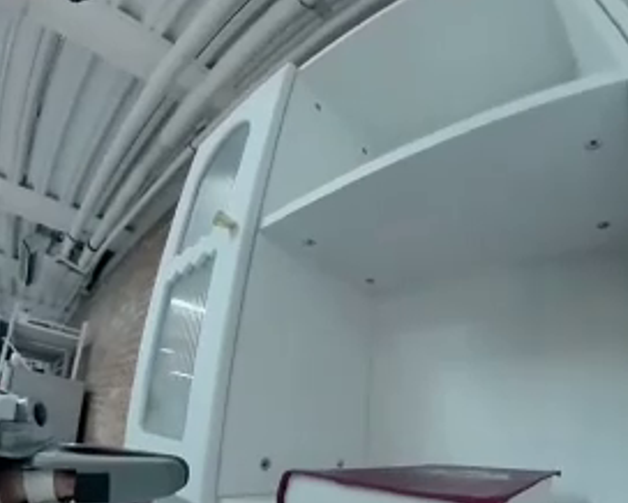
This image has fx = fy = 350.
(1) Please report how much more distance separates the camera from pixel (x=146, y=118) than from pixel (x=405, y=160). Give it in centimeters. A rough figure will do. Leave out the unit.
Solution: 118
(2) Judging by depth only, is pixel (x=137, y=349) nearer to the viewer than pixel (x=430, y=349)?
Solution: No
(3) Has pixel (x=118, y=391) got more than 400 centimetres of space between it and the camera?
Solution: No
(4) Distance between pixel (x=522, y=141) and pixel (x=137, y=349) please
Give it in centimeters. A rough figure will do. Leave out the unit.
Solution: 177
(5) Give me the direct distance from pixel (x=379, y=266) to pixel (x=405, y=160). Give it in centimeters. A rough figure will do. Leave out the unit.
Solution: 20
